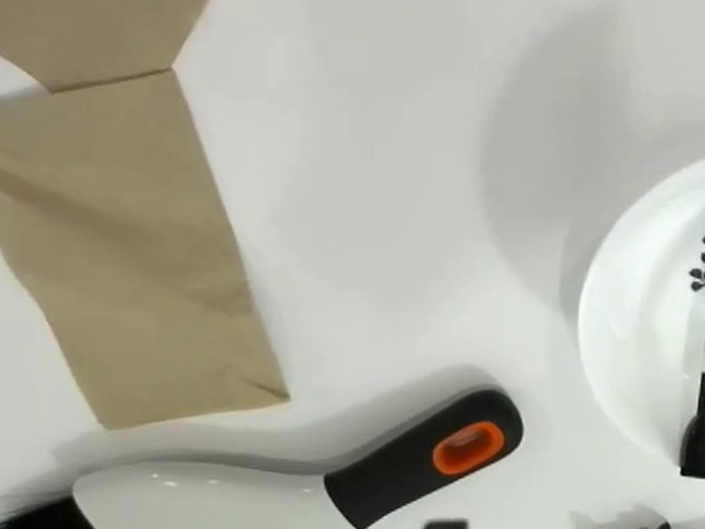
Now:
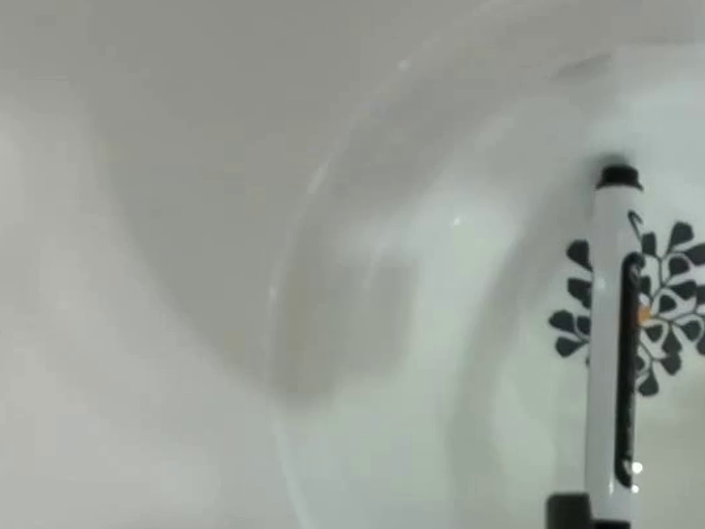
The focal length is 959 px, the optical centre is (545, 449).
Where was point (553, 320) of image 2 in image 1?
[691, 272]
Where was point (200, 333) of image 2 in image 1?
[514, 267]
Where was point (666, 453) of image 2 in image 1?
out of view
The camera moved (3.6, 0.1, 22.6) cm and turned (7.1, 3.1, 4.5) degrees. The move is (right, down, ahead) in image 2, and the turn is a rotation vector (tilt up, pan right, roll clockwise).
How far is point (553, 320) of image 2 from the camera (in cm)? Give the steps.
Match in image 1: (691, 272)
Lens distortion: small
Corrected for the turn = (691, 272) rotated by (-7.1, -3.1, -4.5) degrees = (627, 385)
Disparity in x = 627 - 553 = 74 px
Pixels from centre = 627 - 545 = 82 px
Depth = (focal length · move right - pixels from centre · move ahead) / disparity = (959 · 3.6 - 82 · 22.6) / 74 = (3452.4 - 1853.2) / 74 = 1599.2 / 74 = 21.6 cm
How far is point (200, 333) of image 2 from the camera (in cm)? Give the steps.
Match in image 1: (514, 267)
Lens distortion: small
Corrected for the turn = (514, 267) rotated by (-7.1, -3.1, -4.5) degrees = (453, 392)
Disparity in x = 453 - 200 = 253 px
Pixels from centre = 453 - 545 = -92 px
Depth = (focal length · move right - pixels from centre · move ahead) / disparity = (959 · 3.6 - (-92) · 22.6) / 253 = (3452.4 - (-2079.2)) / 253 = 5531.6 / 253 = 21.9 cm
